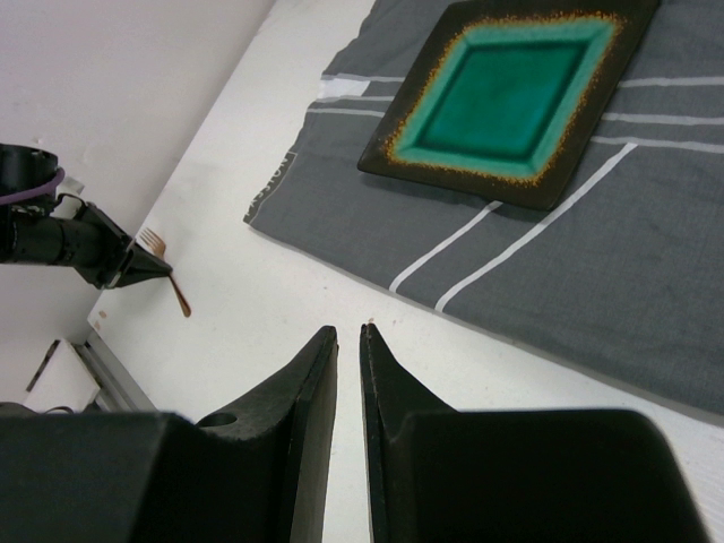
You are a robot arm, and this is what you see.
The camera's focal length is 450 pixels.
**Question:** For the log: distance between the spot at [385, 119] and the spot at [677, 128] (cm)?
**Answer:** 25.5

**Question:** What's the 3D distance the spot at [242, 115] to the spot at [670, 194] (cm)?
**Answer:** 58.6

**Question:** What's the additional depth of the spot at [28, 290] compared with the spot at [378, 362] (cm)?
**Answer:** 58.1

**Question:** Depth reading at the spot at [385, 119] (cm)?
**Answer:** 45.8

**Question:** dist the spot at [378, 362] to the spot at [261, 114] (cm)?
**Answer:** 62.2

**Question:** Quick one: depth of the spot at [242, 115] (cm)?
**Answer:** 68.4

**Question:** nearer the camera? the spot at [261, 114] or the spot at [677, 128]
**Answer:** spot at [677, 128]

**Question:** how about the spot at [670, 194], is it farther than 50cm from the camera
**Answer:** No

